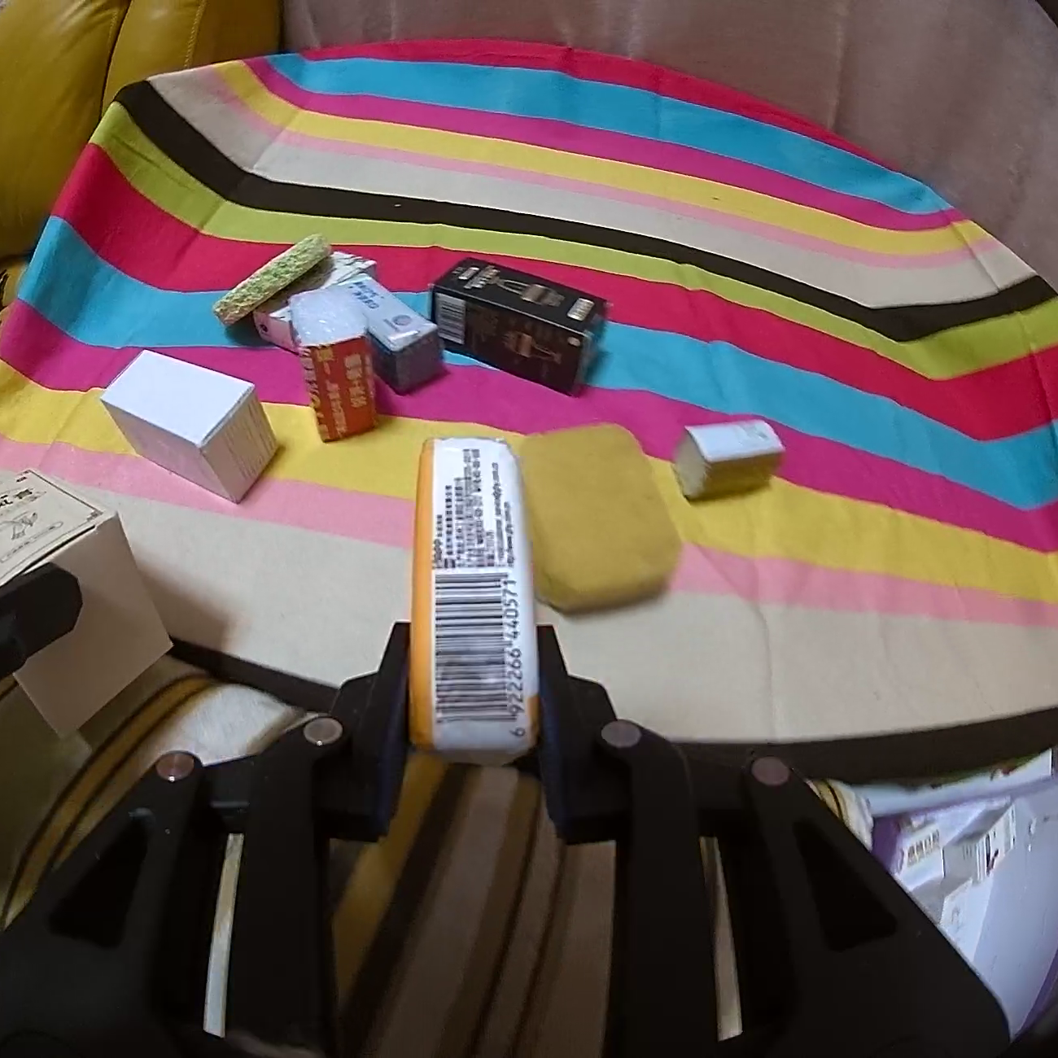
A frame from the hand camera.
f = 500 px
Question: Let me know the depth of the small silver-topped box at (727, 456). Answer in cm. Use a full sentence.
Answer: The small silver-topped box at (727, 456) lies at roughly 19.2 cm from the camera.

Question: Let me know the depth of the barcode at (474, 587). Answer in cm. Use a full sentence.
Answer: The barcode at (474, 587) lies at roughly 10.3 cm from the camera.

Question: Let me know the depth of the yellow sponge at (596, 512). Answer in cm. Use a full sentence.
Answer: The yellow sponge at (596, 512) lies at roughly 17.1 cm from the camera.

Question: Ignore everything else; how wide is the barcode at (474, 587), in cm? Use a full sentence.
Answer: To fit around the barcode at (474, 587), the fingers should spread 1.4 cm.

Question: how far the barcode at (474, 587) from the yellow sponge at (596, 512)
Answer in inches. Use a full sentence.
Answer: Taking depth into account, the barcode at (474, 587) and the yellow sponge at (596, 512) are 3.2 in apart.

